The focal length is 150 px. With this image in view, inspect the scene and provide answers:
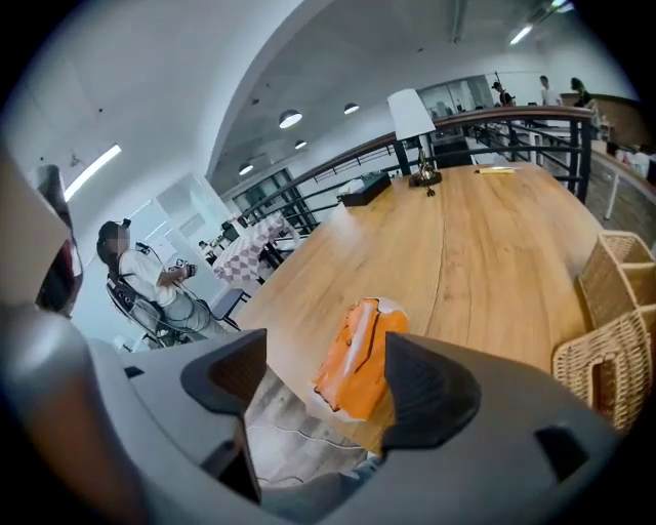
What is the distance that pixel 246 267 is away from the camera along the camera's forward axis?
135.8 centimetres

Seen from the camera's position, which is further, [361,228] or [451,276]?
[361,228]

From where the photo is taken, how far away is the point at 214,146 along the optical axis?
1.75m

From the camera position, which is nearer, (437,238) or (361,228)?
(437,238)

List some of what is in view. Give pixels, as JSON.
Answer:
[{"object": "packet", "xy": [359, 353]}]

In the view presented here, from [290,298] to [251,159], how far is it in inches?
246.66

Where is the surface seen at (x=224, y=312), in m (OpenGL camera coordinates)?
(-0.950, -0.501, -1.263)

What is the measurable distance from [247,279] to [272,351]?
1280 millimetres

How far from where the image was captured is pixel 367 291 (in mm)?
318

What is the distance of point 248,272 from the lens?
1.38m

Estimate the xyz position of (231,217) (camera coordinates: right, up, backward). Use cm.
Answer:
(-107.1, 46.2, -155.9)

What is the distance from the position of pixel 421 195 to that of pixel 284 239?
2772 millimetres

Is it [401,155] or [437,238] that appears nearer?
[437,238]

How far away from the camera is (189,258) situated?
8.417ft

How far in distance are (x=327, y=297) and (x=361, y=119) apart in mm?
6987

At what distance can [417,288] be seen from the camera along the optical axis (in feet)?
0.86

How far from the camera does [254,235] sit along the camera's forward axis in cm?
146.8

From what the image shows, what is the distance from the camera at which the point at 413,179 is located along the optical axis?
0.58 metres
